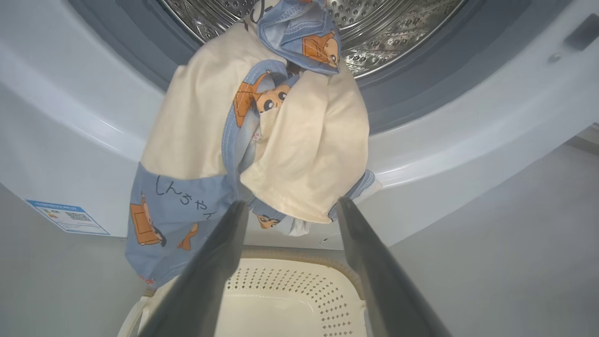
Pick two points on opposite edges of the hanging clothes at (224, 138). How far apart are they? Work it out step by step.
Physical size: about 21.0 cm
Endpoints: (137, 170), (358, 89)
Apparent size = sqrt((358 - 137)^2 + (170 - 89)^2) = 235 px
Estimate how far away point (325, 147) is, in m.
0.204
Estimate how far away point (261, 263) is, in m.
0.342
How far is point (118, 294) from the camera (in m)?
0.352
